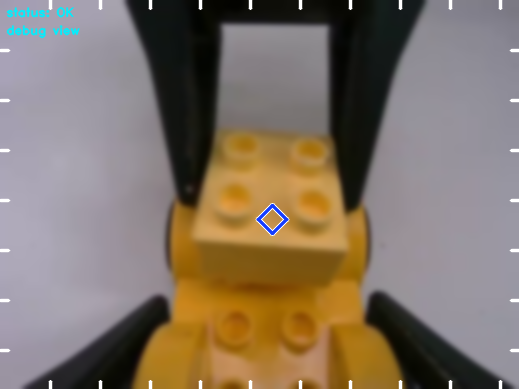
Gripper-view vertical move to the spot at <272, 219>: up
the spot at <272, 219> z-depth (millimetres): 71
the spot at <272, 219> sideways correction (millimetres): right 1
